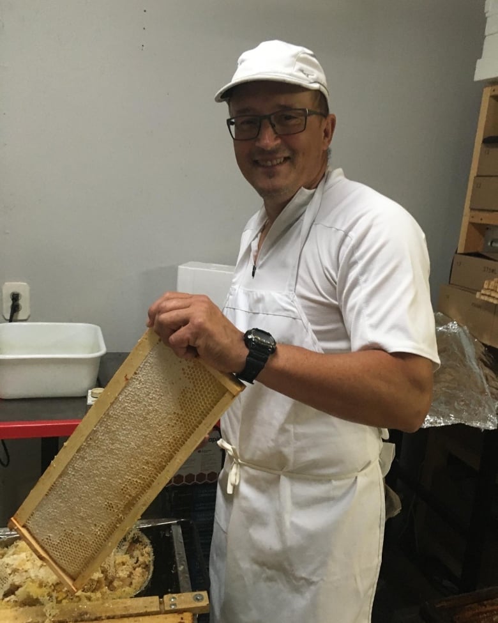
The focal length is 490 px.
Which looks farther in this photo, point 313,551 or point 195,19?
point 195,19

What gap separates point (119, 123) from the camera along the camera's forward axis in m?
1.85

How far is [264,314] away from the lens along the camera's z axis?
41.4 inches

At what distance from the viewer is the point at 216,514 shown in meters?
1.24

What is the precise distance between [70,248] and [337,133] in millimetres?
1225

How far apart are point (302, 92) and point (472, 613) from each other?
4.73ft

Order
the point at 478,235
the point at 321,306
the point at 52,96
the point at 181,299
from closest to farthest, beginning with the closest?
the point at 181,299 → the point at 321,306 → the point at 52,96 → the point at 478,235

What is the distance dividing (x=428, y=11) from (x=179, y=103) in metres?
1.18

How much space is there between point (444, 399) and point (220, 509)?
0.89 m

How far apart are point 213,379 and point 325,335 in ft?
0.90

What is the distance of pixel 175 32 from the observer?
184 cm

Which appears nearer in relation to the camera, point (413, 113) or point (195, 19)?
point (195, 19)

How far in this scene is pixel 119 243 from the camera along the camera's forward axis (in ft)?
6.37

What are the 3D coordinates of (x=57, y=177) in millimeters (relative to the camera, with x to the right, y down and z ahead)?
(-723, -505, 1829)

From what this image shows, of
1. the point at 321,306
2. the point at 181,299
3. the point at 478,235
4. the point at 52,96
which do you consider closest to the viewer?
the point at 181,299

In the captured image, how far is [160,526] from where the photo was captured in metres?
1.24

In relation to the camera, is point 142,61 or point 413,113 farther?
point 413,113

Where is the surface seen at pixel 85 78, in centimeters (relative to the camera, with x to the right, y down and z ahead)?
(-60, -86, 179)

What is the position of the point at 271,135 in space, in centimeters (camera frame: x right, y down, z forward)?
(5, -37, 102)

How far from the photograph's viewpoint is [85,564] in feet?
3.18

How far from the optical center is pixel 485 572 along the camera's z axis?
7.05 ft

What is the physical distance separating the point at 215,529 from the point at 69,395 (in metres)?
0.63

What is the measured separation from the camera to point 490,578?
2119 mm
